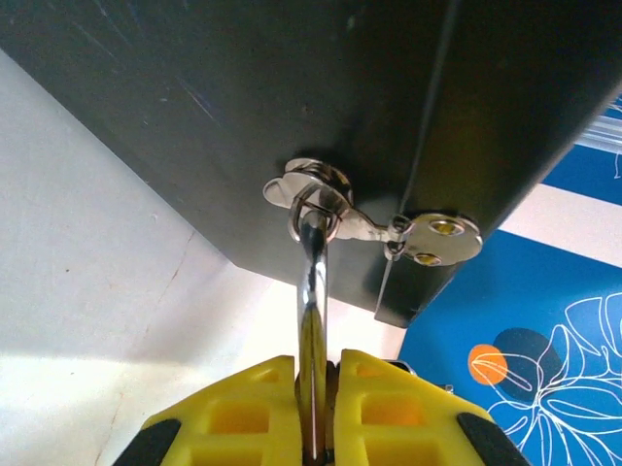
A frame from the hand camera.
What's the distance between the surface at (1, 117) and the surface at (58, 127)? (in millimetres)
12 millimetres
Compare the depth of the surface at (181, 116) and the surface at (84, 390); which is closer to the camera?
the surface at (181, 116)
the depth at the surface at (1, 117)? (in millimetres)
72 millimetres
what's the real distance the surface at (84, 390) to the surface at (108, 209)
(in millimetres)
60 millimetres
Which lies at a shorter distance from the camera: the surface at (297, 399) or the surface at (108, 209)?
the surface at (297, 399)
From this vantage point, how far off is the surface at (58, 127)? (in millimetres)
83 millimetres
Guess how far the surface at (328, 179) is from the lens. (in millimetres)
69 millimetres
